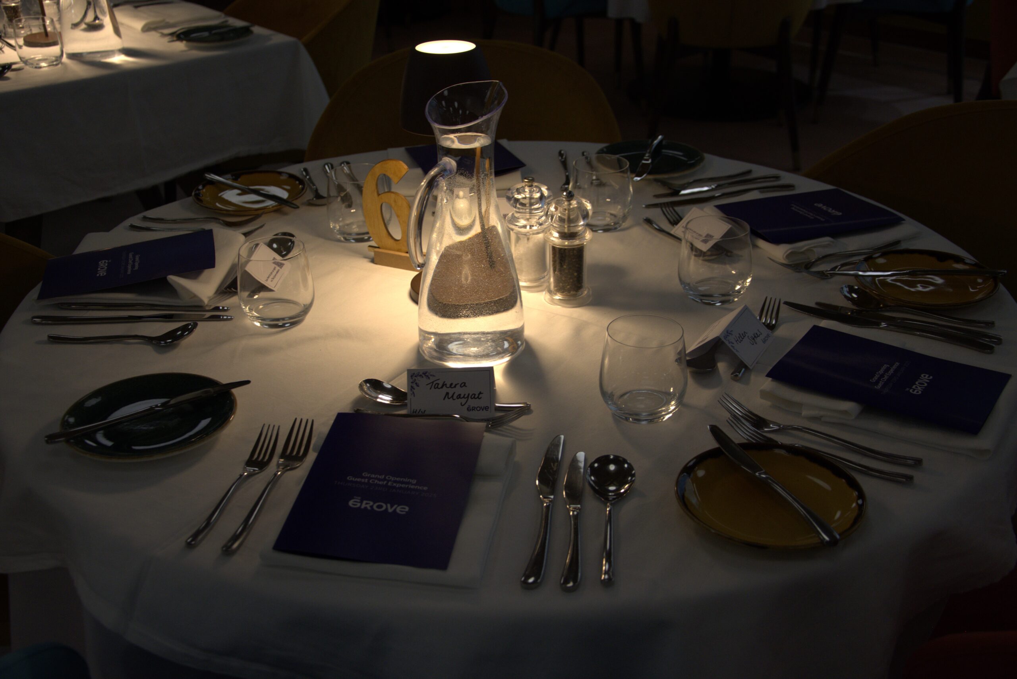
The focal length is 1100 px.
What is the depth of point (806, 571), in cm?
85.0
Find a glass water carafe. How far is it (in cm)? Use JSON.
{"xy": [466, 237], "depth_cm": 106.4}
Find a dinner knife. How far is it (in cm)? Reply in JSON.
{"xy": [144, 412], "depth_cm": 101.5}
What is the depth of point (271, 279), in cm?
117.6
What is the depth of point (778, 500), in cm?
90.4
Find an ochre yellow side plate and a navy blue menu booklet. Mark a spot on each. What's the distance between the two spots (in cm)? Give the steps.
Ochre yellow side plate: pixel (761, 504), depth: about 90.1 cm
Navy blue menu booklet: pixel (385, 492), depth: about 91.5 cm
Gap in the image plane: about 30.8 cm
Depth gap = 91.5 - 90.1 = 1.4 cm
Total distance = sqrt(gap in the image plane^2 + depth gap^2) = sqrt(30.8^2 + 1.4^2) = 30.8 cm
